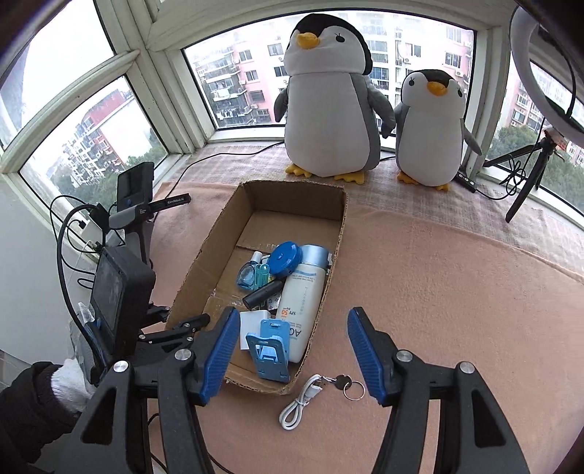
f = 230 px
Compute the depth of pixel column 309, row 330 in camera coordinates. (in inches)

9.5

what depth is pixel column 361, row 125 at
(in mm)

310

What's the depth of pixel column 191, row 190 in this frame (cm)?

47.0

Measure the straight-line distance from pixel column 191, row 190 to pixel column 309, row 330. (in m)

0.412

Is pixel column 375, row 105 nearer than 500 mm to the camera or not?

yes

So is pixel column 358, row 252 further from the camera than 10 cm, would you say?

yes

